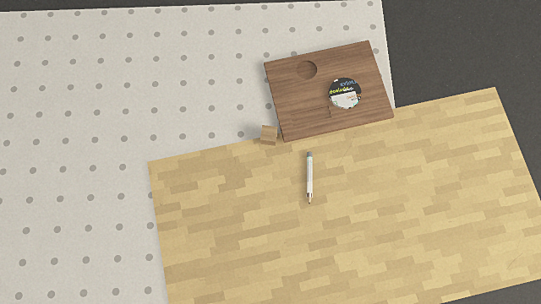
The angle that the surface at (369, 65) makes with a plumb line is 90 degrees.
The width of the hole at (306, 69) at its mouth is 4 cm.
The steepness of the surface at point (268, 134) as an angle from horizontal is 0 degrees.
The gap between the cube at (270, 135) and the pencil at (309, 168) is 5 cm.
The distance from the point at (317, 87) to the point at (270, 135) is 12 cm.
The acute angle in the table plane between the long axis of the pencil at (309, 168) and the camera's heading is 1 degree.
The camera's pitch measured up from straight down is 16 degrees.
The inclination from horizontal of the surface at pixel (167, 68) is 0 degrees.
